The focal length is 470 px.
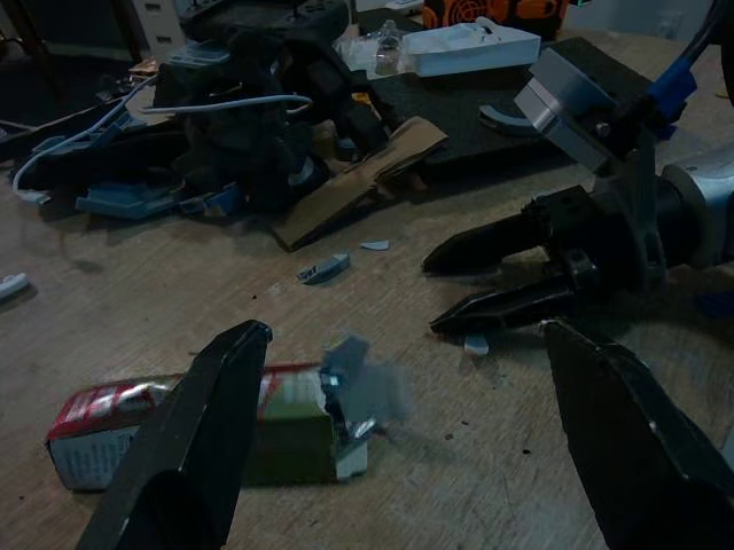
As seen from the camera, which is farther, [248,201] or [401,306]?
[248,201]

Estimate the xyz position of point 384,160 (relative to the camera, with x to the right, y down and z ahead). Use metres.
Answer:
(0.009, -0.088, 0.350)

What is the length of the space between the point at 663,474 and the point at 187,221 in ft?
1.191

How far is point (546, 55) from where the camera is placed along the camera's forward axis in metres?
0.219

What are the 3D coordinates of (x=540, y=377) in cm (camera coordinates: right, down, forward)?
(8.9, 5.3, 24.3)

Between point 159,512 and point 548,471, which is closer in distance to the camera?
point 159,512

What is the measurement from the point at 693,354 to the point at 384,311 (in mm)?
172

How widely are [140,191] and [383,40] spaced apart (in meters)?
0.368

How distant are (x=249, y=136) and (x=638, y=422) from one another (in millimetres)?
291

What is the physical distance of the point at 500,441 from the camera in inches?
8.60

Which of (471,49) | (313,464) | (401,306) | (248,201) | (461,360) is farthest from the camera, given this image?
(471,49)

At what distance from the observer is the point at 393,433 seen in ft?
0.736

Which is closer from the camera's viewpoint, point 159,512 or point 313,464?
point 159,512

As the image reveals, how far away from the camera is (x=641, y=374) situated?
0.261ft

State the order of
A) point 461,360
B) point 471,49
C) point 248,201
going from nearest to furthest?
point 461,360
point 248,201
point 471,49

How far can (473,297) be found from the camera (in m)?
0.255

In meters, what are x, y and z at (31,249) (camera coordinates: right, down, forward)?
(-0.266, -0.021, 0.356)

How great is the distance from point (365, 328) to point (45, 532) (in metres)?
0.177

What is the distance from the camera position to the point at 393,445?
22.0cm

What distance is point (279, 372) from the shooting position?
0.694 feet

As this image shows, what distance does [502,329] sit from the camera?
0.250 metres

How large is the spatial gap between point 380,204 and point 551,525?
0.814 ft

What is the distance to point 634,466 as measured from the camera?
7.3 centimetres
